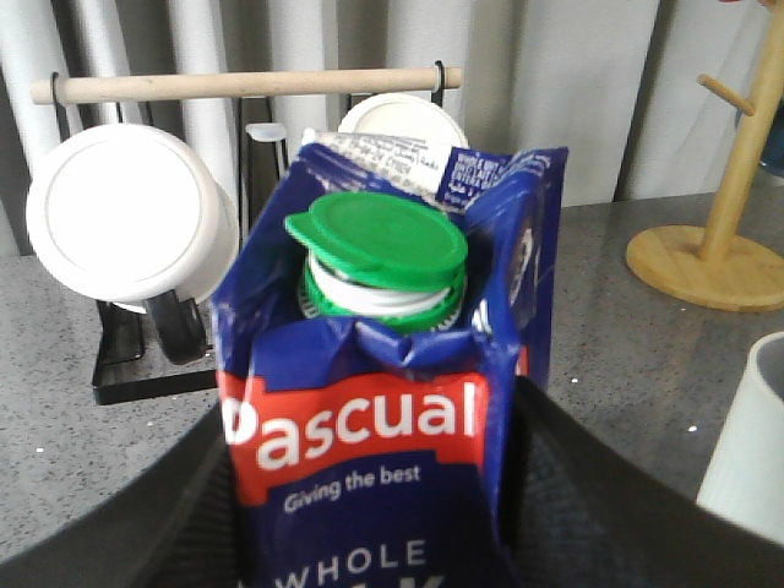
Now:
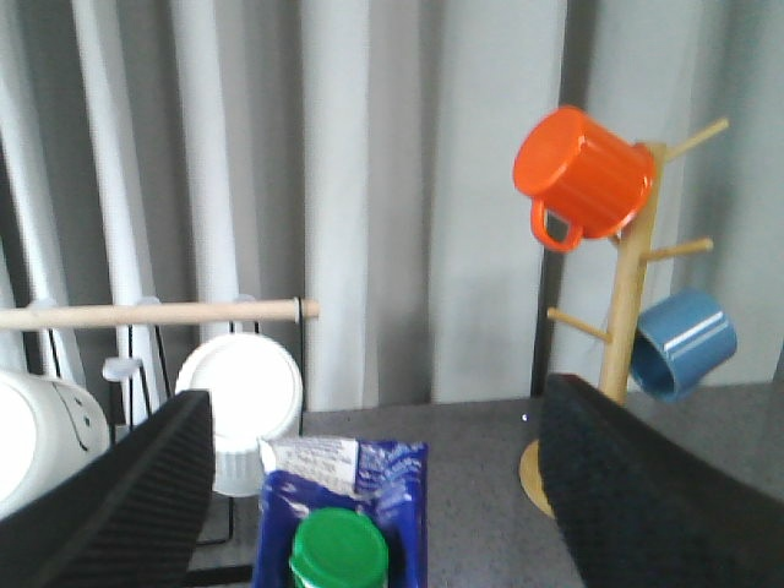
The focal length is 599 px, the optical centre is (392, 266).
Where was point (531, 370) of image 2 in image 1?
[617, 176]
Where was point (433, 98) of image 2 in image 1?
out of view
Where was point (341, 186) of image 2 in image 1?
out of view
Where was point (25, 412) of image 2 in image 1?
[186, 170]
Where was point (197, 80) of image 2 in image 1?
out of view
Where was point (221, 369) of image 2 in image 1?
[380, 128]
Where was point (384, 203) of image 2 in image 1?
out of view
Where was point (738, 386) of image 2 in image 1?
out of view
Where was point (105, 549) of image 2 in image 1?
on the gripper
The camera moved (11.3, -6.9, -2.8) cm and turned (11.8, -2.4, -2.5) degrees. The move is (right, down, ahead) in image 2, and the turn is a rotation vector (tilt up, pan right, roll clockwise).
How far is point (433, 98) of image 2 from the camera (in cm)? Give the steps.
Same point in image 1: out of view, so can't triangulate
Depth by eye ≈ 56.0 cm
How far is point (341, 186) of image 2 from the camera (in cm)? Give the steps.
Same point in image 1: out of view, so can't triangulate
Depth by eye ≈ 53.9 cm
